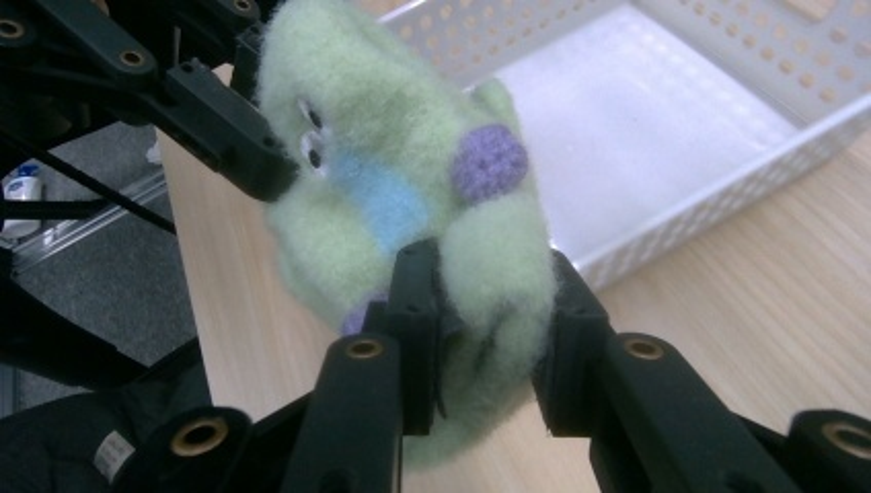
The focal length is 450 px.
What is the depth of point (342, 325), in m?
0.09
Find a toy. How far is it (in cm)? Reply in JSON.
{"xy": [411, 218], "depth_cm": 9.1}
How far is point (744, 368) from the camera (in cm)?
22.9
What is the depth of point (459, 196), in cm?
8.8
